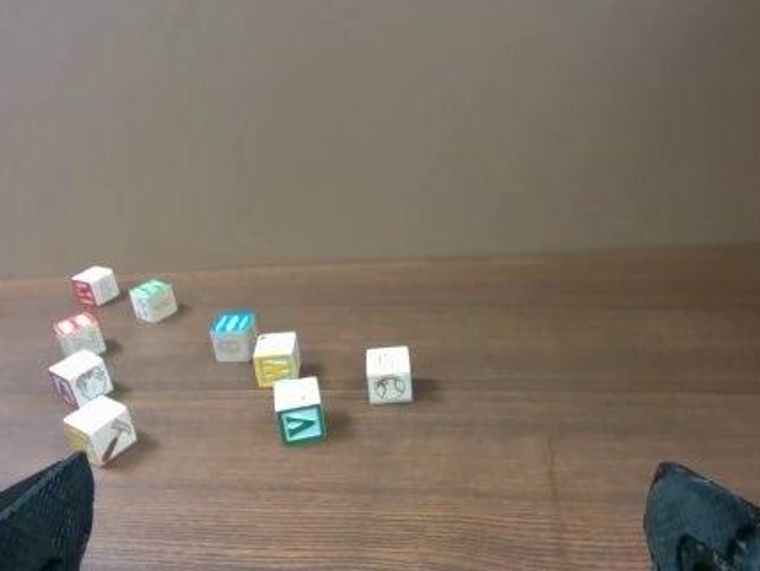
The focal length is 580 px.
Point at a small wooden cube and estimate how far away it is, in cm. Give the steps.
Location: (98, 424)
Edges: (73, 447), (128, 416)
Apparent size = sqrt((128 - 73)^2 + (447 - 416)^2) = 63 px
Actual size ≈ 4.1 cm
Distance from the camera = focal length * actual size / apparent size = 580 * 4.1 / 63 = 37.7 cm
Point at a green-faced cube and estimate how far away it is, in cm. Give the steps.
Location: (298, 410)
Edges: (293, 380), (304, 441)
Apparent size = sqrt((304 - 293)^2 + (441 - 380)^2) = 62 px
Actual size ≈ 4.0 cm
Distance from the camera = focal length * actual size / apparent size = 580 * 4.0 / 62 = 37.4 cm
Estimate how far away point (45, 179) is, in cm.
62.7
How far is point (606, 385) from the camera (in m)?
0.400
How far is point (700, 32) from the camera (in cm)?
50.8
